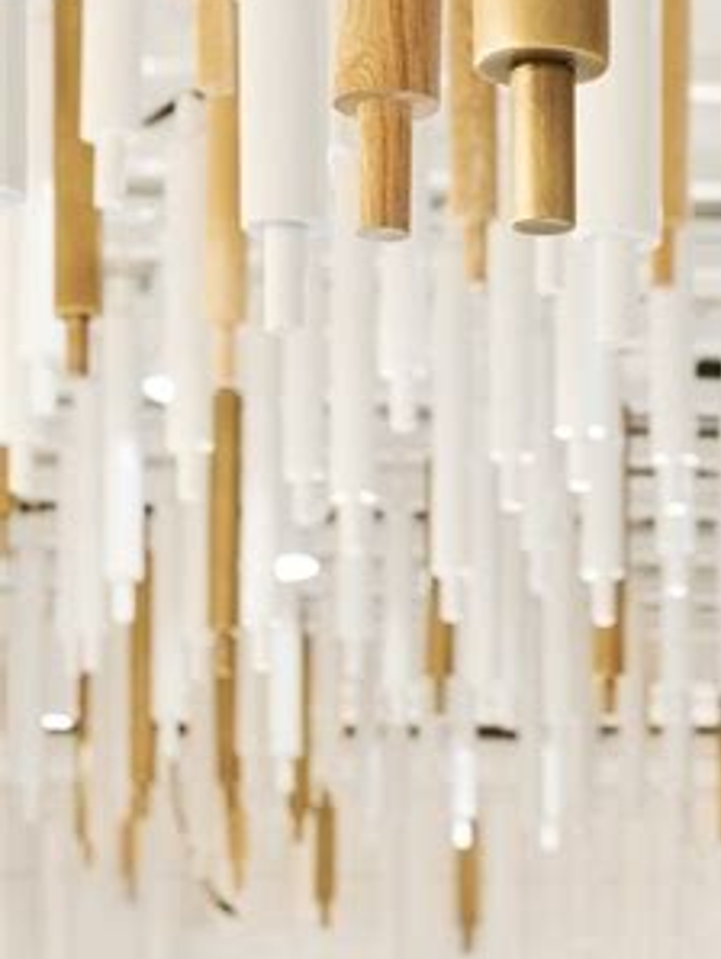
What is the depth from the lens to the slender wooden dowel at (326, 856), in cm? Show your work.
Opposite edges: (324, 788), (324, 926)
Physical size parallel to the image plane ≈ 37.2 cm
Size in pixels = 926 - 788 = 138 px
Focal length ≈ 6110 px
Depth = focal length * physical size / size in pixels = 6110 * 37.2 / 138 = 1647.0 cm
